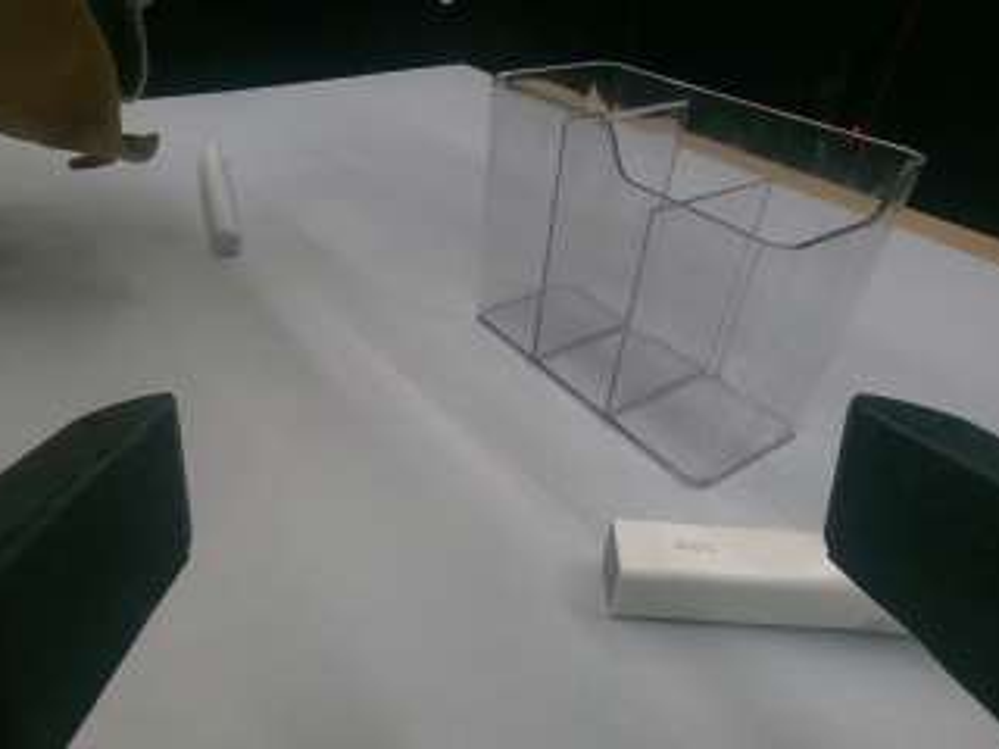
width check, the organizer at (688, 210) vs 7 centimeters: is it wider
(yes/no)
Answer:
Yes.
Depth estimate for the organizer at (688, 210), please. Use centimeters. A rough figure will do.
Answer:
Roughly 19 centimeters.
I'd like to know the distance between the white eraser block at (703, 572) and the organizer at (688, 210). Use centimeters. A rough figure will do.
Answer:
Around 10 centimeters.
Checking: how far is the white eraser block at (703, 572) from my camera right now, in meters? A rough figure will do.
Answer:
I'd estimate 0.17 meters.
